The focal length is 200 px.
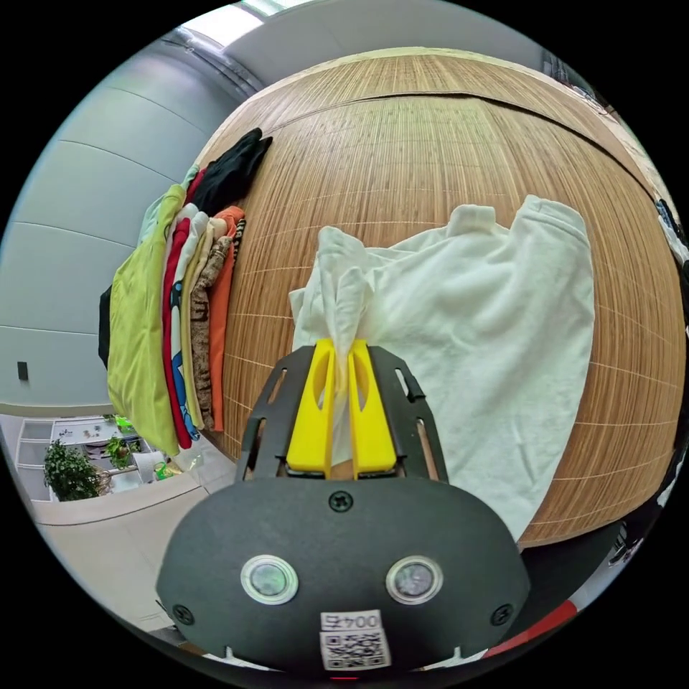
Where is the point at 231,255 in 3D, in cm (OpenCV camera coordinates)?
(-20.1, -16.5, 29.3)

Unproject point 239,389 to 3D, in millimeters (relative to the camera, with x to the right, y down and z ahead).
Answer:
(-167, 62, 282)

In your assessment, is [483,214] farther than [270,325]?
No

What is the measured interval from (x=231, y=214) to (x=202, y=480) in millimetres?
2114

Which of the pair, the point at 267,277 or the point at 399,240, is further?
the point at 267,277

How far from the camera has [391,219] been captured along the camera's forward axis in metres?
0.206

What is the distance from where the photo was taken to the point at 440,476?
0.055 metres

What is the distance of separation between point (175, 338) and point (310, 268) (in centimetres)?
21.6

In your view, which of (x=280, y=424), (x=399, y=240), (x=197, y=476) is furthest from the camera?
(x=197, y=476)

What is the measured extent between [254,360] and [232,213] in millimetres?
293

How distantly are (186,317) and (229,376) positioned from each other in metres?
0.116

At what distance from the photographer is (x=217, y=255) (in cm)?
26.4

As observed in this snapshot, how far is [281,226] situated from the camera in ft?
0.877

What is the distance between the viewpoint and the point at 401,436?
0.219 feet

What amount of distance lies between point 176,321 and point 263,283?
0.141 metres

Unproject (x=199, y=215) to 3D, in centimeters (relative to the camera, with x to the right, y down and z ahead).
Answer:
(-23.8, -21.6, 22.6)

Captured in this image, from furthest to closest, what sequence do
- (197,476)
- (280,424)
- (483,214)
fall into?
(197,476)
(483,214)
(280,424)

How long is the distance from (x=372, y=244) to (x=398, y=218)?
4.6cm

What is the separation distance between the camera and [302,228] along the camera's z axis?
0.251 m

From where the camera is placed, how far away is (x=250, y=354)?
27.4cm

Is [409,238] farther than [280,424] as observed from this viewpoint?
Yes

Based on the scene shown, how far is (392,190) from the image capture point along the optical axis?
0.673 ft

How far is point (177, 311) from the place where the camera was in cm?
21.9
